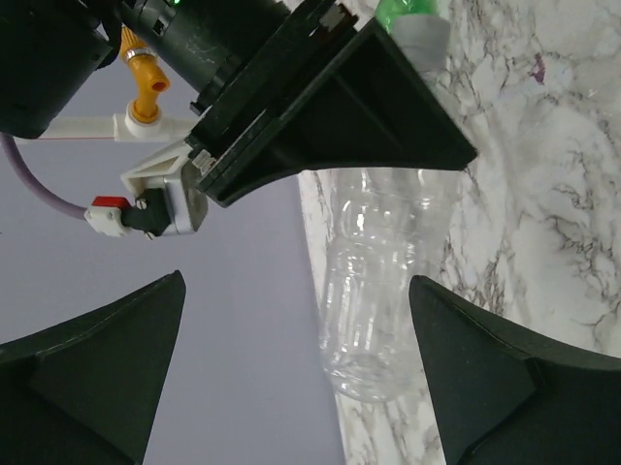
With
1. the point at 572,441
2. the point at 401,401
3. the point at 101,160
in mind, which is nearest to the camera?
the point at 572,441

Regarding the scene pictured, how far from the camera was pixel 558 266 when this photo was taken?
0.33m

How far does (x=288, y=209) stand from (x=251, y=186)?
0.60 meters

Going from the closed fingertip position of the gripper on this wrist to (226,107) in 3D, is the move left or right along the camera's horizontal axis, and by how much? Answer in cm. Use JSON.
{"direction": "left", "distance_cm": 3.0}

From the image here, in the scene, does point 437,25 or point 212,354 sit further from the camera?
point 212,354

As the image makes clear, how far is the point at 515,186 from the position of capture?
1.171 ft

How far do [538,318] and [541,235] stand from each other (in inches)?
3.07

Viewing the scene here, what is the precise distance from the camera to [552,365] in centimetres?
6.4

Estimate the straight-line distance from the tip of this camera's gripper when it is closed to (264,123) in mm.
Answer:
67

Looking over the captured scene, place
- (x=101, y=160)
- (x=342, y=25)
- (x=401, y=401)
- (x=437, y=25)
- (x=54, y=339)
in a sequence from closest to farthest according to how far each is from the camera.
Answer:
(x=54, y=339), (x=342, y=25), (x=437, y=25), (x=401, y=401), (x=101, y=160)

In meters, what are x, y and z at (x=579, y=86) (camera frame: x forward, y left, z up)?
(0.299, -0.212, 0.120)

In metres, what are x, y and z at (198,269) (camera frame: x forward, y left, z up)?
(0.676, 0.205, -0.058)

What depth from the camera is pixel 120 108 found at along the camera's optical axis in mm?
657

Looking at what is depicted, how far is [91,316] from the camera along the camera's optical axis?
0.10 meters

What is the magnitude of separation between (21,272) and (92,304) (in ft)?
0.35

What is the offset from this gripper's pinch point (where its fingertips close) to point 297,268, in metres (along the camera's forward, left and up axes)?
(0.610, 0.026, -0.044)

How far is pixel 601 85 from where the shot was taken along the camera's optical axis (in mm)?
286

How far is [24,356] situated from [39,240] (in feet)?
2.05

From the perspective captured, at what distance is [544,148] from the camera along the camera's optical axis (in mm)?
329

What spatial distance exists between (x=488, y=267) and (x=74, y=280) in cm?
59.2

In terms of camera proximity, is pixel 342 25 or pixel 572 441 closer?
pixel 572 441

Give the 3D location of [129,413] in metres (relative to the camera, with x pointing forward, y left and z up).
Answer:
(0.106, 0.052, -0.050)

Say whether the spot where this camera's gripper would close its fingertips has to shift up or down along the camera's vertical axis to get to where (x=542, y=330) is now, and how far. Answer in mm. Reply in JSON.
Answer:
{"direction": "down", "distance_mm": 68}

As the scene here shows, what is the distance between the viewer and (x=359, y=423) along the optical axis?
0.66 m

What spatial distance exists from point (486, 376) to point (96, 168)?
69.3 cm

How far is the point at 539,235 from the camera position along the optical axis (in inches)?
13.44
